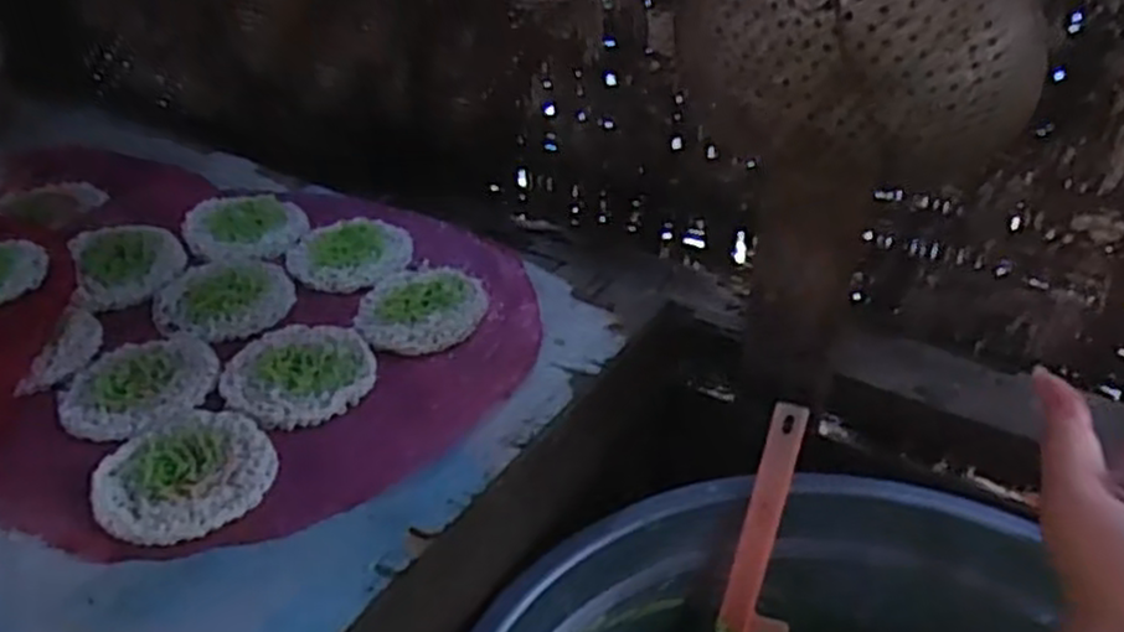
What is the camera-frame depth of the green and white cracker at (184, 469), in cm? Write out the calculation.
Edge pixels: (97, 524), (269, 438)
True size parallel to the image plane ~ 9.2 cm
Size in pixels = sqrt((269 - 97)**2 + (524 - 438)**2) = 192 px
Focal length ~ 930 px
Distance from the camera = focal length * true size / size in pixels = 930 * 9.2 / 192 = 44.6 cm
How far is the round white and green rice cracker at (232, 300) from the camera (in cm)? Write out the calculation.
Edge pixels: (152, 312), (295, 289)
True size parallel to the image plane ~ 8.8 cm
Size in pixels = sqrt((295 - 152)**2 + (312 - 289)**2) = 145 px
Distance from the camera = focal length * true size / size in pixels = 930 * 8.8 / 145 = 56.4 cm
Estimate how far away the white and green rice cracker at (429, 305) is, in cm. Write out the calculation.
Edge pixels: (353, 321), (489, 301)
True size parallel to the image plane ~ 8.1 cm
Size in pixels = sqrt((489 - 353)**2 + (321 - 301)**2) = 137 px
Distance from the camera = focal length * true size / size in pixels = 930 * 8.1 / 137 = 55.0 cm
